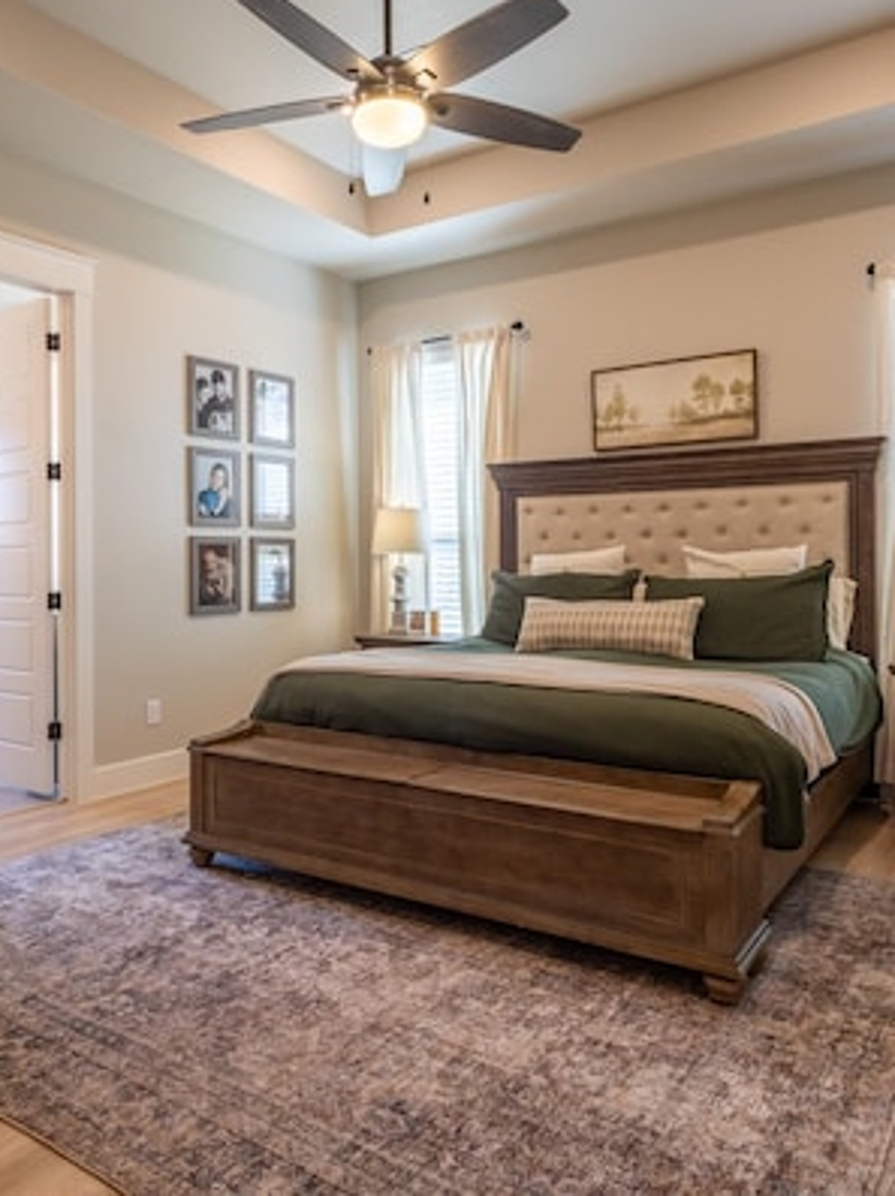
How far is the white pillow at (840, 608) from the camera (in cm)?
405.5
